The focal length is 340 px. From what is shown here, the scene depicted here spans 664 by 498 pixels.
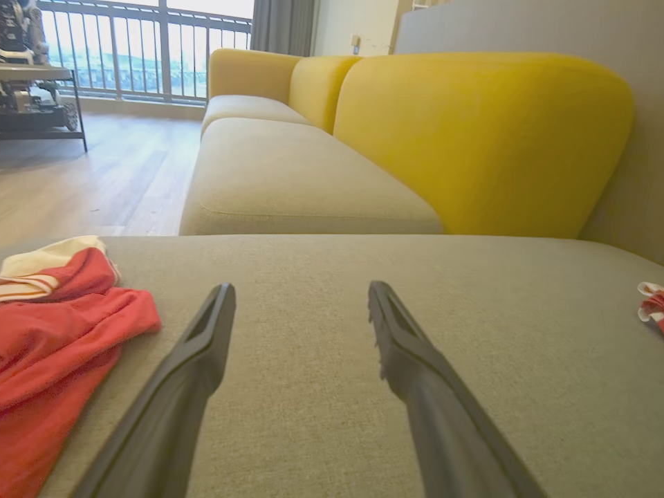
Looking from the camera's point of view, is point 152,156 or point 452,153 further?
point 152,156

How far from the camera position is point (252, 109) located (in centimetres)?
183.6

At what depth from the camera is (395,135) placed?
3.569ft

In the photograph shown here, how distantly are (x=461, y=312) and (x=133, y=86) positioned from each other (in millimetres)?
4117

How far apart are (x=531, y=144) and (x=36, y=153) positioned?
7.956 ft

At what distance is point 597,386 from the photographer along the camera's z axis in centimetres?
29.1

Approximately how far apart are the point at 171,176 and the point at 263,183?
1.32 metres

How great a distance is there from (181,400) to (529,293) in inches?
16.94

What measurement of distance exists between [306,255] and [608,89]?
69.9 centimetres

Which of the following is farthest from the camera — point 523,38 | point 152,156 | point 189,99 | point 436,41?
point 189,99

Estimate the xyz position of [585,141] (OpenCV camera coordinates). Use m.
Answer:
(0.502, -0.213, 0.709)

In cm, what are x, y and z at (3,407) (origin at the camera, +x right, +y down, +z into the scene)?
(-17.3, 8.4, 15.4)

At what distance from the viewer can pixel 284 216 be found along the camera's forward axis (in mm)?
659

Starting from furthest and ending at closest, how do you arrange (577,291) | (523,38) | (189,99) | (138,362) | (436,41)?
(189,99), (436,41), (523,38), (577,291), (138,362)

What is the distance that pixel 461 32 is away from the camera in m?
1.30

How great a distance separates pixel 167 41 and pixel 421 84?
3397 mm

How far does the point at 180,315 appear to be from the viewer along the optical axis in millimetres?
283

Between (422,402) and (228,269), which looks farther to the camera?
(228,269)

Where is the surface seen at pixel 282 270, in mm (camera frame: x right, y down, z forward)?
(-55, 24, 378)

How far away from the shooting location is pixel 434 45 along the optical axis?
1463 millimetres

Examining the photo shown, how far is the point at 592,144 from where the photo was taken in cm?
71.6

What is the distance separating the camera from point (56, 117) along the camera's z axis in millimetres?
2209
